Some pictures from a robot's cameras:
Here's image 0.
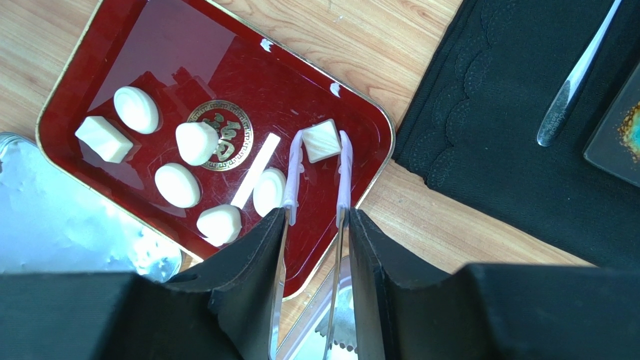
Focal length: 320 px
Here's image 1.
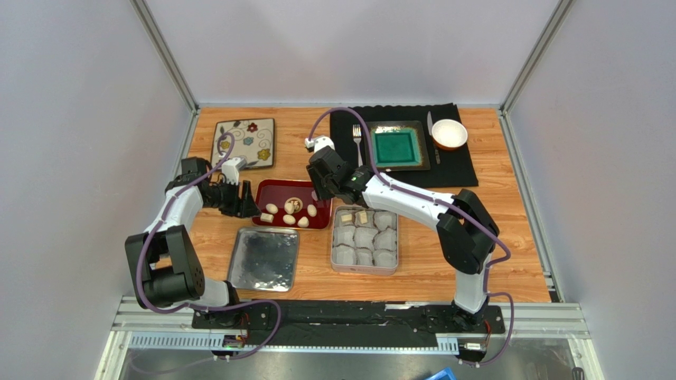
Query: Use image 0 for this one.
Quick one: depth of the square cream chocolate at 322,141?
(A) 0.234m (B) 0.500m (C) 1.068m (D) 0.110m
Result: A
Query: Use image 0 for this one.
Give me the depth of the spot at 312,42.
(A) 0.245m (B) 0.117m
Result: A
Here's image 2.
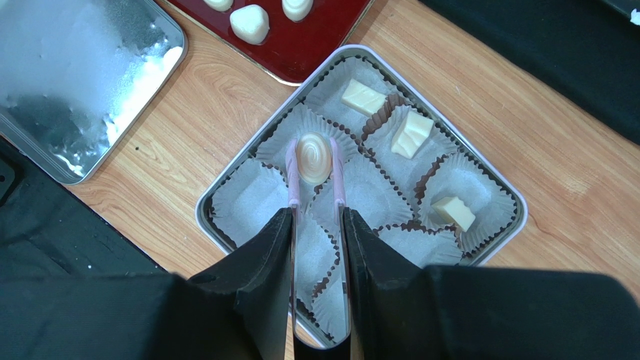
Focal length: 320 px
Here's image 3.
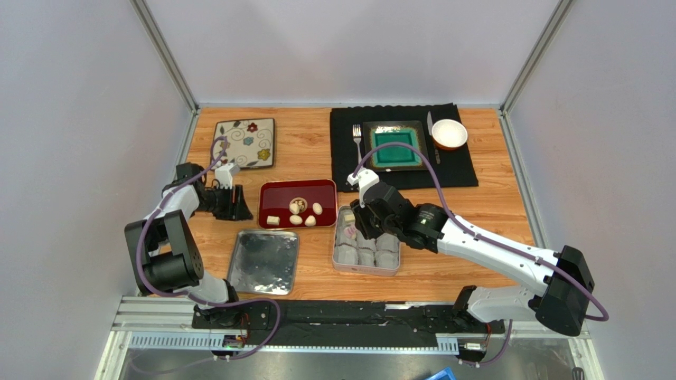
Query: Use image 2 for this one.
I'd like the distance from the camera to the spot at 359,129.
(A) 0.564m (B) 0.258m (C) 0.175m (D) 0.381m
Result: B
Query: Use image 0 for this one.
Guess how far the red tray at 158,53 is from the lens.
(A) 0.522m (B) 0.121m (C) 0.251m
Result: C
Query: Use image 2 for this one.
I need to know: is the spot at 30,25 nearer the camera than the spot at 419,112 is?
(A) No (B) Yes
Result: A
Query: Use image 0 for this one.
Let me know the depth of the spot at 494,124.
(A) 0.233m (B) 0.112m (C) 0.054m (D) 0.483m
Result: A
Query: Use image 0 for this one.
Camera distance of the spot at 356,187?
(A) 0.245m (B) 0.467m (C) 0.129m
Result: A
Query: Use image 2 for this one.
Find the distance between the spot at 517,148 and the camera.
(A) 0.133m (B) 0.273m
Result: B
